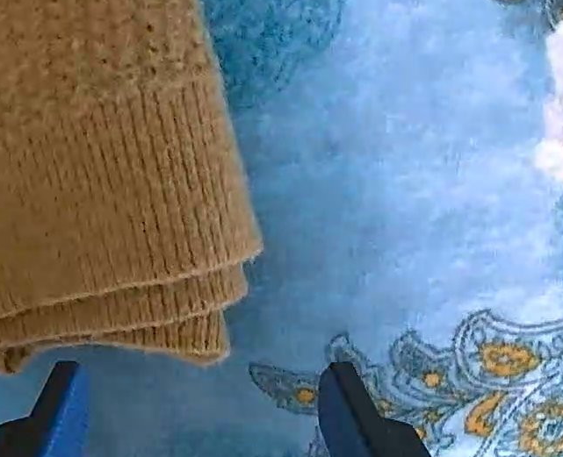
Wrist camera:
- Give the 3D distance separating the spot at (338, 74) and the blanket at (422, 70).
- 3.3 centimetres
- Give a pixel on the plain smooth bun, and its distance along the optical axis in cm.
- I can't find the plain smooth bun in this picture.
- What's the distance to the spot at (549, 354) from the camera position?
- 21.0 centimetres
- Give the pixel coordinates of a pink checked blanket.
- I can't spot any pink checked blanket.
